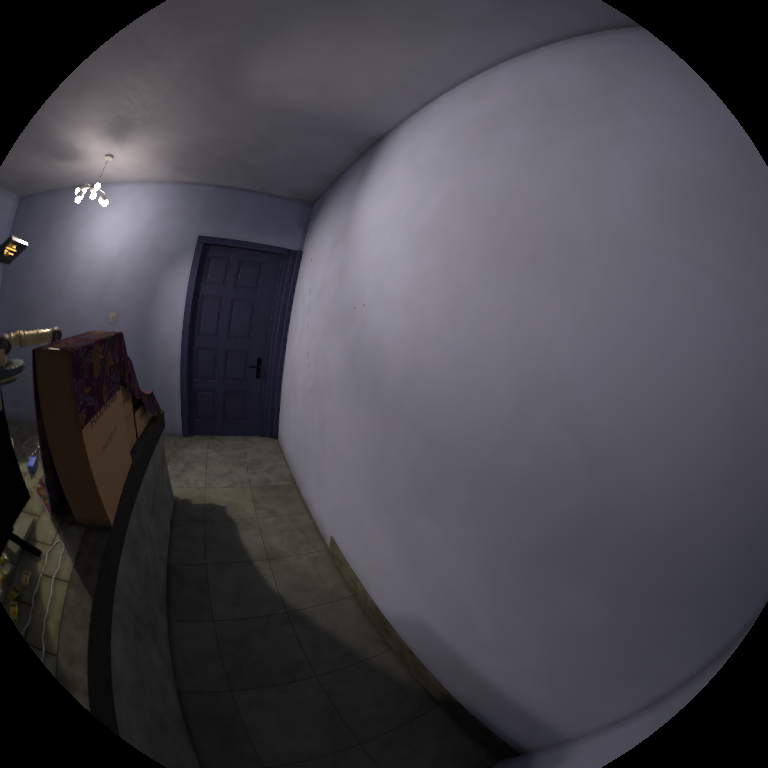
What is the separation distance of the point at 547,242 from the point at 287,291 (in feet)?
8.394

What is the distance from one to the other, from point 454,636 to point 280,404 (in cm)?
267.7

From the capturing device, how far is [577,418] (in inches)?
17.23

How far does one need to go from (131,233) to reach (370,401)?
2.907m

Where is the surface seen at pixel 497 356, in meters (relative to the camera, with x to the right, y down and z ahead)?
(0.282, -0.068, 0.619)

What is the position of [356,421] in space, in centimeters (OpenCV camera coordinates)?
(-12.9, 17.5, 123.0)

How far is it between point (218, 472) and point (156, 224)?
2.508 metres

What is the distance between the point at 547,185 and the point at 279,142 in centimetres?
185.6

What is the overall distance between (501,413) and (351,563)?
122.2 cm

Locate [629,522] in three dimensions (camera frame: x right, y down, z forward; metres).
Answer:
(0.470, 0.265, 0.302)

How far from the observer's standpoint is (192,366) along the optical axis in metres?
2.239

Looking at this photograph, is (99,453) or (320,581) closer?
(99,453)

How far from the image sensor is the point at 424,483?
818 mm

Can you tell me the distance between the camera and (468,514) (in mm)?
655

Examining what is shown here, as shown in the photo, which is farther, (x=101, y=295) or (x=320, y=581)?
(x=101, y=295)

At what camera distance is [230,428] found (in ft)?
8.589

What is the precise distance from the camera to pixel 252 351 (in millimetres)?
2555

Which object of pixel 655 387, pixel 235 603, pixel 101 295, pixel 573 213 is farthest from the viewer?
pixel 101 295

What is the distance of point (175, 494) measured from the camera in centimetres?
149.6

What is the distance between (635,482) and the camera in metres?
0.312

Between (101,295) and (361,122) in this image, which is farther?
(101,295)

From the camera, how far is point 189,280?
1.966 meters

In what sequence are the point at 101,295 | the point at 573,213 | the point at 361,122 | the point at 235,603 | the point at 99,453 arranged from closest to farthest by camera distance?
1. the point at 573,213
2. the point at 99,453
3. the point at 235,603
4. the point at 361,122
5. the point at 101,295
